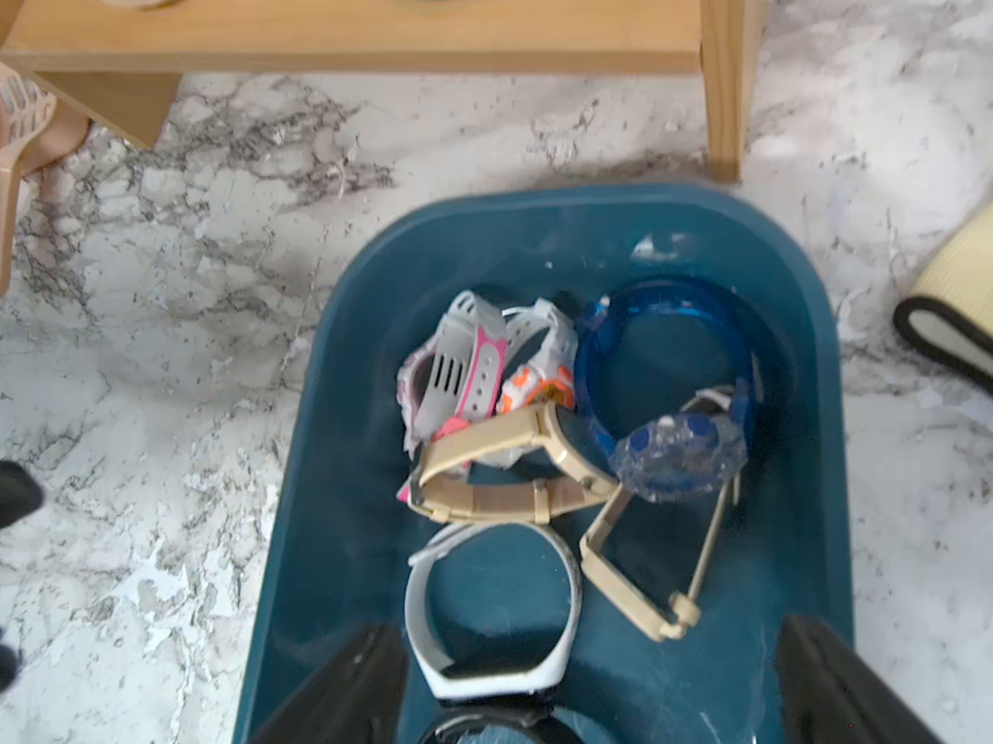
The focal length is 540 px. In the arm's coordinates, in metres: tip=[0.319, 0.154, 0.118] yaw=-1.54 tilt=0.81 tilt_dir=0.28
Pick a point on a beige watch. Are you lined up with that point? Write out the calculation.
Beige watch: at (529, 428)
Going straight down, the gripper lands at: (638, 602)
Error right in the image ~ -0.035 m
Error up in the image ~ 0.051 m
Image right, in the arm's axes = (cos(yaw), sin(yaw)) = (cos(-1.54), sin(-1.54)) = (0.031, -1.000)
Image up, in the arm's axes = (-sin(yaw), cos(yaw)) = (1.000, 0.031)
Move = error right * image right + error up * image up = -0.035 * (0.031, -1.000) + 0.051 * (1.000, 0.031) = (0.050, 0.037) m
Goal = tip + move = (0.319, 0.154) + (0.050, 0.037) = (0.369, 0.191) m
Length of the move = sqrt(0.050**2 + 0.037**2) = 0.062 m
Lined up (within 0.02 m)? 0.062 >= 0.02, so no
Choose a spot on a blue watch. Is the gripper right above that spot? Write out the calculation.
Blue watch: at (678, 456)
Going straight down, the gripper lands at: (638, 602)
Error right in the image ~ 0.015 m
Error up in the image ~ 0.041 m
Image right, in the arm's axes = (cos(yaw), sin(yaw)) = (cos(-1.54), sin(-1.54)) = (0.031, -1.000)
Image up, in the arm's axes = (-sin(yaw), cos(yaw)) = (1.000, 0.031)
Move = error right * image right + error up * image up = 0.015 * (0.031, -1.000) + 0.041 * (1.000, 0.031) = (0.041, -0.014) m
Goal = tip + move = (0.319, 0.154) + (0.041, -0.014) = (0.360, 0.140) m
Length of the move = sqrt(0.041**2 + (-0.014)**2) = 0.043 m
Lined up (within 0.02 m)? 0.043 >= 0.02, so no
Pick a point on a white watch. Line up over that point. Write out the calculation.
White watch: at (533, 680)
Going straight down, the gripper lands at: (638, 602)
Error right in the image ~ -0.039 m
Error up in the image ~ -0.026 m
Image right, in the arm's axes = (cos(yaw), sin(yaw)) = (cos(-1.54), sin(-1.54)) = (0.031, -1.000)
Image up, in the arm's axes = (-sin(yaw), cos(yaw)) = (1.000, 0.031)
Move = error right * image right + error up * image up = -0.039 * (0.031, -1.000) + (-0.026) * (1.000, 0.031) = (-0.027, 0.038) m
Goal = tip + move = (0.319, 0.154) + (-0.027, 0.038) = (0.292, 0.192) m
Length of the move = sqrt((-0.027)**2 + 0.038**2) = 0.047 m
Already lined up (within 0.02 m)? 0.047 >= 0.02, so no
